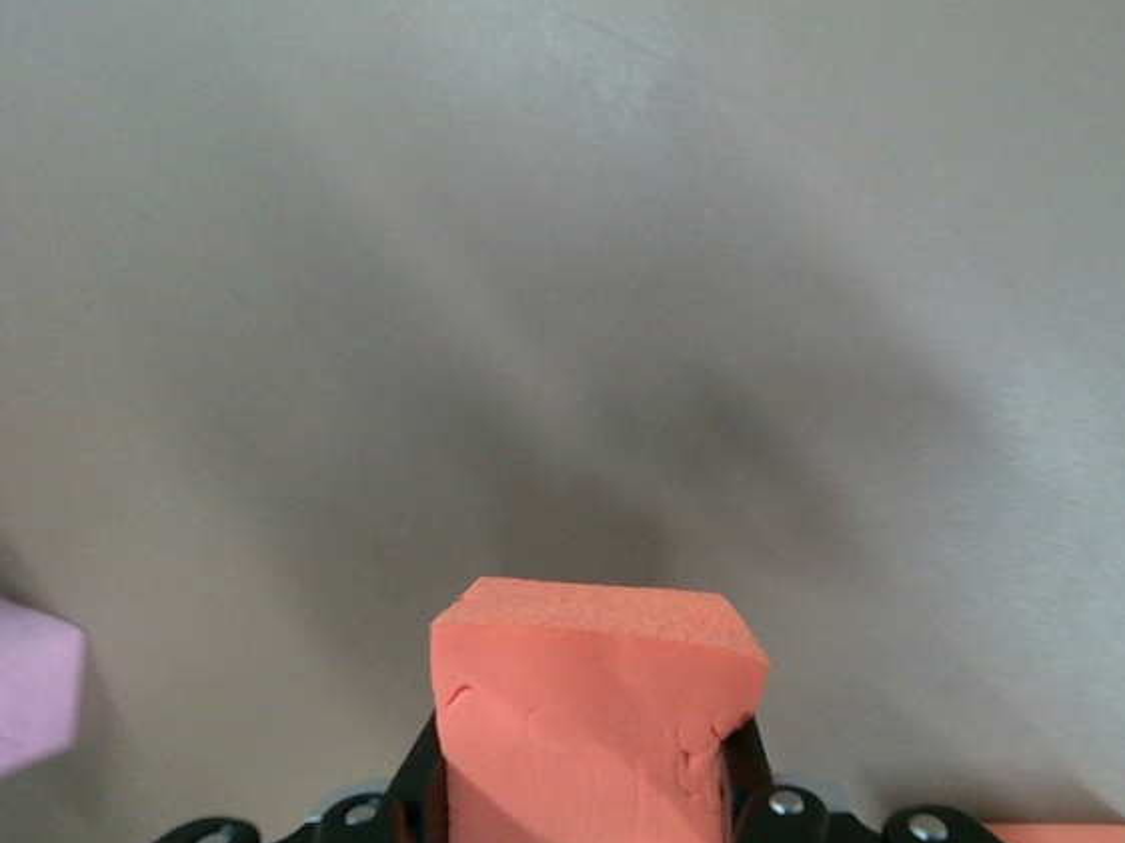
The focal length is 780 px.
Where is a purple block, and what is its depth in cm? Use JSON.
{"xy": [43, 649], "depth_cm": 36.5}
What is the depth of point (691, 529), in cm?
27.8
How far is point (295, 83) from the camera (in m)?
0.326
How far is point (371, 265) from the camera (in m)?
0.317
